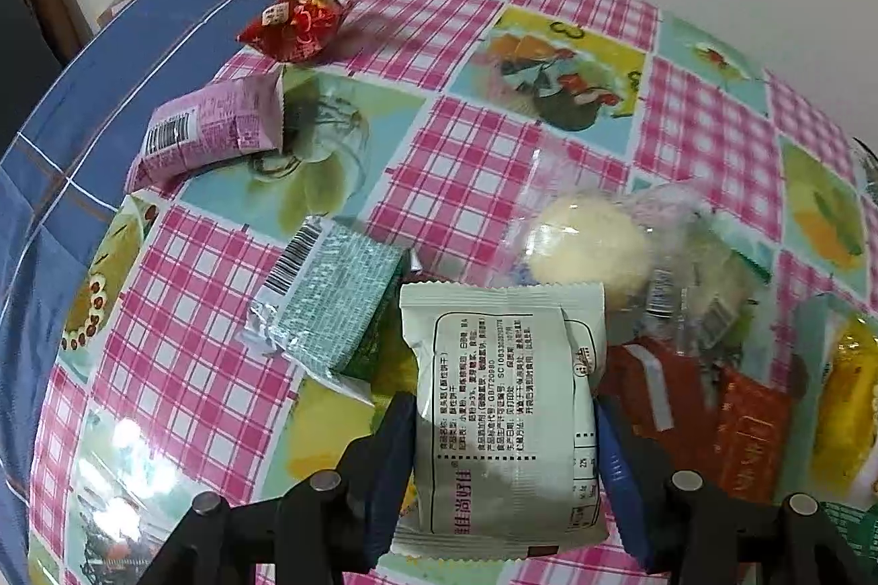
How far from the white packet at <504, 414> is the red packet at <658, 393>?
1: 19 cm 2: 5 cm 3: 2 cm 4: 10 cm

4

need width of the white packet at <504, 414>
1: 5 cm 2: 7 cm

1

How far off is the white packet at <504, 414> from whoever took this picture?
1: 4 cm 2: 3 cm 3: 7 cm 4: 10 cm

4

